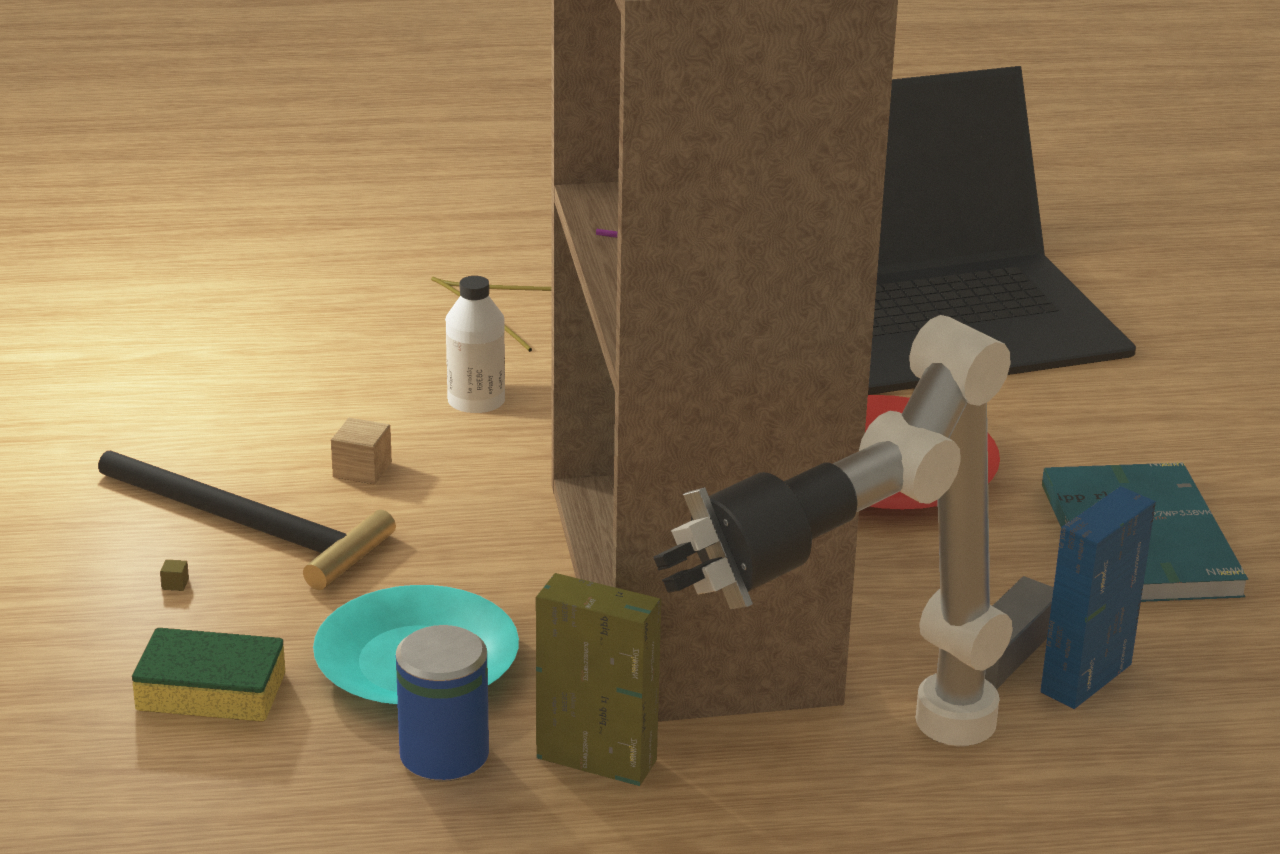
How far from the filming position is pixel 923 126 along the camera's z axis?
2.787m

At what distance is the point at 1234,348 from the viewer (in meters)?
2.662

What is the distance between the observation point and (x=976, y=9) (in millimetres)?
3540

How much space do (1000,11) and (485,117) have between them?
83.7 centimetres

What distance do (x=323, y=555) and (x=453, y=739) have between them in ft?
1.068

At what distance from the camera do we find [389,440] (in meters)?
2.406

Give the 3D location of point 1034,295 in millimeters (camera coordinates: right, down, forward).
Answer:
(444, -148, 2734)

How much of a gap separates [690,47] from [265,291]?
1.084 meters

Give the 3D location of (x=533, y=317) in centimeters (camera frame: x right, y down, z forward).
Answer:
(-11.8, -12.1, 269.4)

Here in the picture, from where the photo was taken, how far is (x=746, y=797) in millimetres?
1984

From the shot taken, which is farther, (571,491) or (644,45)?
(571,491)

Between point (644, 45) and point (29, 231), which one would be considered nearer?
point (644, 45)

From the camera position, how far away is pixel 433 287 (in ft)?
9.027

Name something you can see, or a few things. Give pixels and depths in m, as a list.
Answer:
- cube [361,450]: 2.370 m
- sponge [209,674]: 2.053 m

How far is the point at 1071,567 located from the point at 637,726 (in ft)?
1.282

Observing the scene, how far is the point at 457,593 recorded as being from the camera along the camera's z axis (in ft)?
7.193

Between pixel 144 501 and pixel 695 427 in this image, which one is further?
pixel 144 501

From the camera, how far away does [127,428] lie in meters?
2.471
